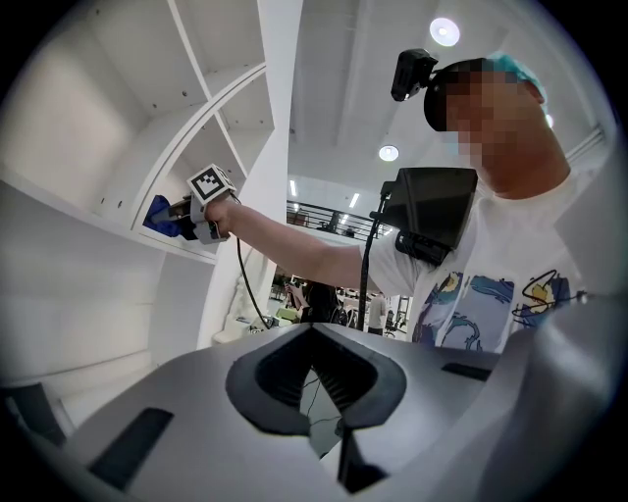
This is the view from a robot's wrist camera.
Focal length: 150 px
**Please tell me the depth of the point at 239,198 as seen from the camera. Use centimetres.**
47 centimetres.

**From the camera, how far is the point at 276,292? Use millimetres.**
4875 millimetres.

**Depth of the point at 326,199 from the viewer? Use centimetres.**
550 centimetres.

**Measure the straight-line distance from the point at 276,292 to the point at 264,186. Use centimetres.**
428 centimetres.

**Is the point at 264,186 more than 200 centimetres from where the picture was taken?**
No.

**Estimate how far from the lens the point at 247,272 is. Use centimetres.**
118 centimetres.

